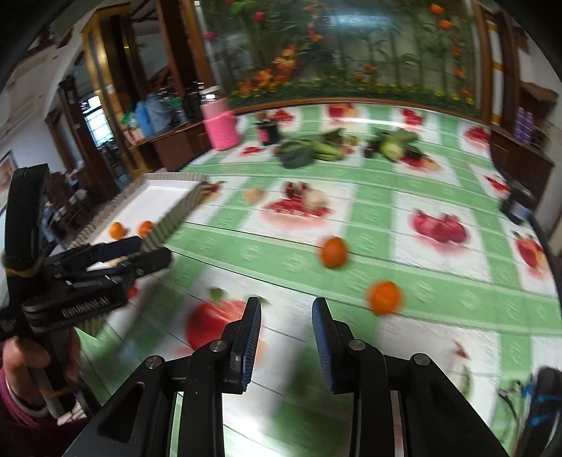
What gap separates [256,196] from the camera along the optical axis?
1.023 feet

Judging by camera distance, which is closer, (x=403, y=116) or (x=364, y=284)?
(x=364, y=284)

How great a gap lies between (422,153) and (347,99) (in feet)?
2.95

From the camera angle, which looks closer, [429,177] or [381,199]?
[381,199]

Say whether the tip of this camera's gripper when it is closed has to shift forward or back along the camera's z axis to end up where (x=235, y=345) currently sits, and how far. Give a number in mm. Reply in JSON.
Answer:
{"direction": "back", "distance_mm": 51}

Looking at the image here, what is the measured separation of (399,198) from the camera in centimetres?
27.2

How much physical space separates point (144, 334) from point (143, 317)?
24mm

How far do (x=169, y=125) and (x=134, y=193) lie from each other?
131.2 centimetres

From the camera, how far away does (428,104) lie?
2.679 ft

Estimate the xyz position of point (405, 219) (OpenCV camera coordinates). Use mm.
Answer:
(156, -38, 243)

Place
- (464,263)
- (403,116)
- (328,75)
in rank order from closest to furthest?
1. (464,263)
2. (403,116)
3. (328,75)

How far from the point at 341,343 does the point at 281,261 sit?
0.519 ft

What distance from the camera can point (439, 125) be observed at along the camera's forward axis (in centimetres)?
37.4

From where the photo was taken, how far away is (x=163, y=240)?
0.29 meters

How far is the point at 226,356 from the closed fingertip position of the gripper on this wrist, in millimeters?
61

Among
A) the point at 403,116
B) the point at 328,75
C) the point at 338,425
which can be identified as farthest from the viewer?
the point at 328,75

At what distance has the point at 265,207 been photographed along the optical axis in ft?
1.01

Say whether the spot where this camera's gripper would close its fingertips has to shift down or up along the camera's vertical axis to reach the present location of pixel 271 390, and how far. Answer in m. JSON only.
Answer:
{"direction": "down", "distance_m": 0.072}

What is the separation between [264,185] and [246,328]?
0.977 feet

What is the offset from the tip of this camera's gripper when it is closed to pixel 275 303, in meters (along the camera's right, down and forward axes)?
(-0.008, 0.013, 0.070)

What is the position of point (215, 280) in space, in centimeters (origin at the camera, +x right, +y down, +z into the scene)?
(-7.4, 3.3, 23.0)

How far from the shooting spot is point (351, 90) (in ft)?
3.16

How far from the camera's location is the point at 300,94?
3.505 ft

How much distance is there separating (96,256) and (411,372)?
25.1 centimetres

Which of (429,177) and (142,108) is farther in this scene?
(142,108)

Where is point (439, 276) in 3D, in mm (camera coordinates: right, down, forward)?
(162, 27, 181)

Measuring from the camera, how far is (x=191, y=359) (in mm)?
67
